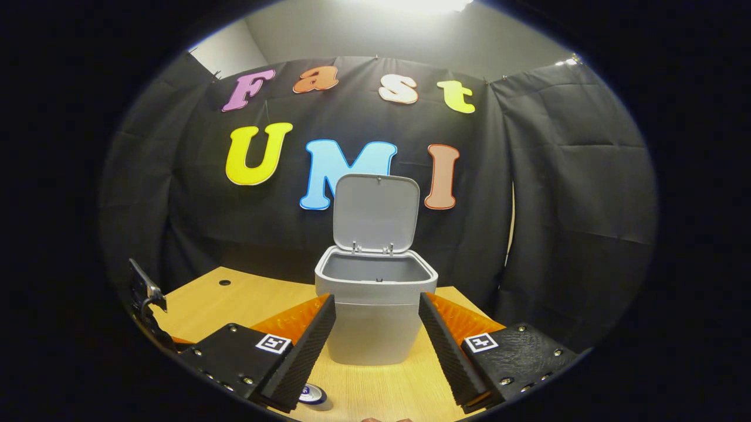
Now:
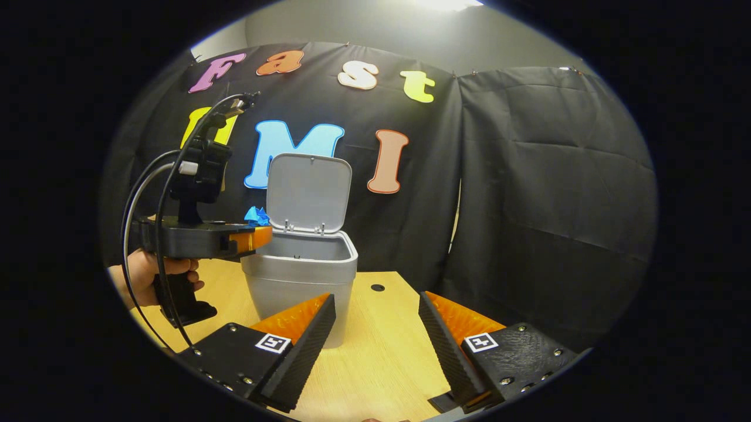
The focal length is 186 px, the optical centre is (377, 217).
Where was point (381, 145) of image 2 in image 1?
[434, 160]
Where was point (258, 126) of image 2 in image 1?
[308, 146]
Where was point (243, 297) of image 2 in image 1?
hidden
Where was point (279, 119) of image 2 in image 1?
[329, 138]
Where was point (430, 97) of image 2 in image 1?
[472, 107]
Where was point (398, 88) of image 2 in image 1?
[439, 100]
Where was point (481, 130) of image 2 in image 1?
[526, 137]
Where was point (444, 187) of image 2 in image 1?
[498, 199]
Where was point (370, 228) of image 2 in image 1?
[428, 244]
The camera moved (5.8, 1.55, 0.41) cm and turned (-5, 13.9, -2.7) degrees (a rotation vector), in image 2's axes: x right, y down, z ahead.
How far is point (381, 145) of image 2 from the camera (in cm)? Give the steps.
In image 1: (434, 160)
Lens distortion: too large to triangulate
Depth ≈ 70.7 cm
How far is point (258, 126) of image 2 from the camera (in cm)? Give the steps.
In image 1: (308, 146)
Lens distortion: too large to triangulate
Depth ≈ 52.0 cm
